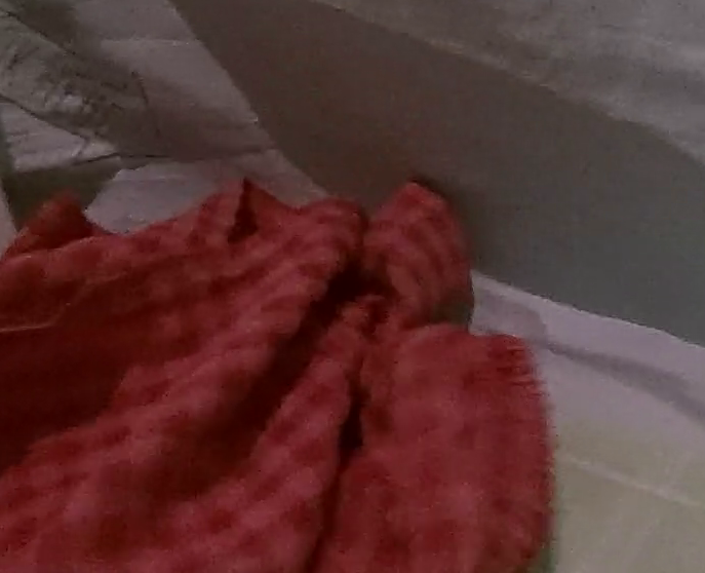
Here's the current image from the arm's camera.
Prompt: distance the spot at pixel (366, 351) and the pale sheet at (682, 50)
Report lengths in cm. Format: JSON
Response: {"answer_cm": 12.7}

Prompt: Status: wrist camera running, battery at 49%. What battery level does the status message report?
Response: The status message reports a battery level of 49%.

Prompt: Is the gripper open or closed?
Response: Can't tell, no gripper is clearly visible

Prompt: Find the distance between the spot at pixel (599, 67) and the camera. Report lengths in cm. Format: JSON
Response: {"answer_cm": 21.6}

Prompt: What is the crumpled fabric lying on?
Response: The crumpled red fabric is lying on a pale surface.

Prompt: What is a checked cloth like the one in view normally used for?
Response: Wiping or drying things

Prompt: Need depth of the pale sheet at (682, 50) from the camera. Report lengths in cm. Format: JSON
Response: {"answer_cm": 20.0}

